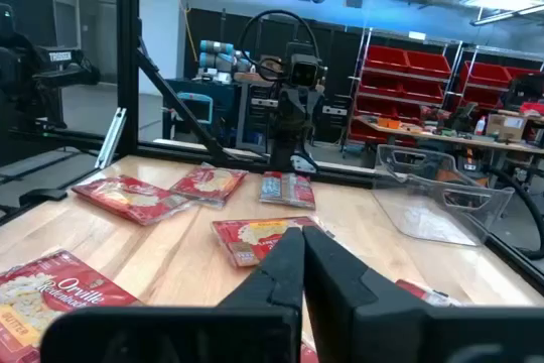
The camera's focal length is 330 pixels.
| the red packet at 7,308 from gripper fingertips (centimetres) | 30.1 |
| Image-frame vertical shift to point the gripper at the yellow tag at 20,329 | down |
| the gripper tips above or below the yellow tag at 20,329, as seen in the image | above |
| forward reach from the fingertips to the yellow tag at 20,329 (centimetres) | 10.4 |
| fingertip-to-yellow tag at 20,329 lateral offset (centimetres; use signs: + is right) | -20.8 |
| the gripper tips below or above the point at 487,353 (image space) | above |
